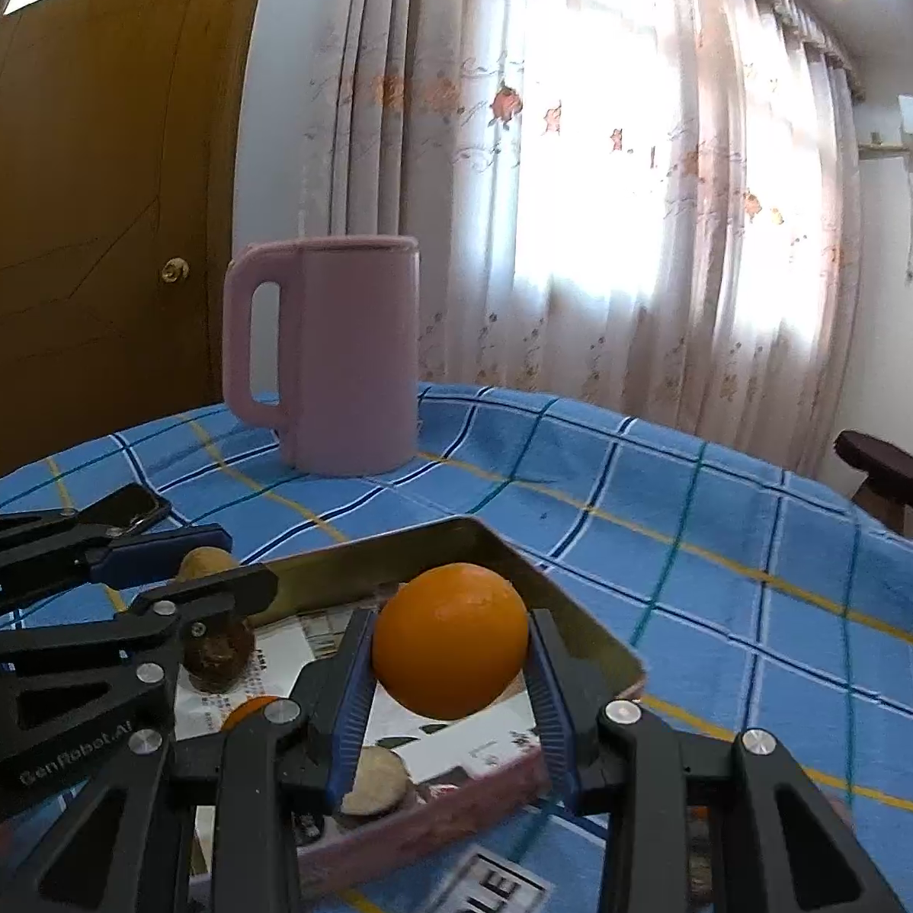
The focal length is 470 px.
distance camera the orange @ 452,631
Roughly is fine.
10 cm

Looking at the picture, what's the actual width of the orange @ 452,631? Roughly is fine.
4 cm

